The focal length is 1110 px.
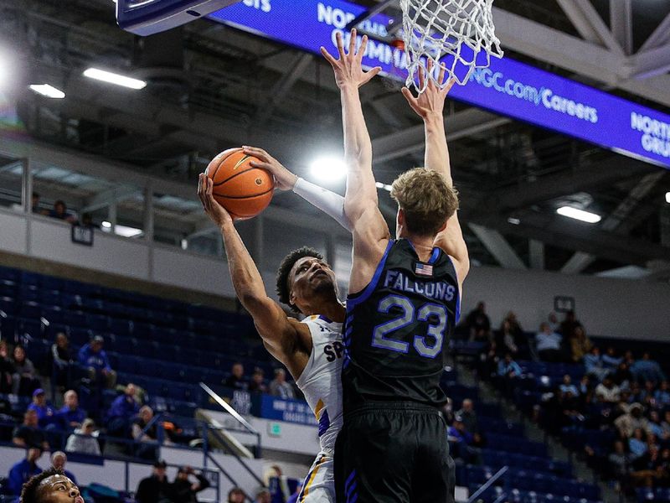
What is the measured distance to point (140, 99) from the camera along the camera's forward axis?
17.2m

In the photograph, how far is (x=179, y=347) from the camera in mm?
17359

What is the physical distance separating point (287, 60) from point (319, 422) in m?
14.3

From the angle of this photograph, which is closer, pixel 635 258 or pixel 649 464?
pixel 649 464

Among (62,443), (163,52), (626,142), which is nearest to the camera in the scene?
(626,142)

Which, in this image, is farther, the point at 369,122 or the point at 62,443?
the point at 369,122

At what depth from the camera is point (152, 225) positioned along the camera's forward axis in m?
20.8

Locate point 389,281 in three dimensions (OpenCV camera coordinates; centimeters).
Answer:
(18, 10, 372)

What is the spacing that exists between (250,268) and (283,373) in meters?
12.9

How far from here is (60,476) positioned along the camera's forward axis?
13.9 ft

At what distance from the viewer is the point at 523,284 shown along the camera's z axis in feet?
80.9

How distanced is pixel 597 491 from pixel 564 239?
238 inches

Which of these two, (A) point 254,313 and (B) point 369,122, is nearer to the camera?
(A) point 254,313

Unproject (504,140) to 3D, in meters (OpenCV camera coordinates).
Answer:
(3.01, -1.97, 19.78)

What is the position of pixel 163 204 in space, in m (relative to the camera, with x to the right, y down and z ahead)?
(-3.25, -0.88, 21.12)

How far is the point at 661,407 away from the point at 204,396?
916cm

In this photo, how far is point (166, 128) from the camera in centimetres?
1844

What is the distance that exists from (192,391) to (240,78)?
5233 mm

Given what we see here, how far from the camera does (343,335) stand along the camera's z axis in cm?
387

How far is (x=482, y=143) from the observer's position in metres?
20.4

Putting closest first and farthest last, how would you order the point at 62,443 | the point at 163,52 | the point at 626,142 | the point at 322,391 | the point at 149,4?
the point at 322,391 → the point at 149,4 → the point at 626,142 → the point at 62,443 → the point at 163,52

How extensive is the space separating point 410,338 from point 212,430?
11511 mm

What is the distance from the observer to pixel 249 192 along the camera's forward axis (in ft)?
13.7
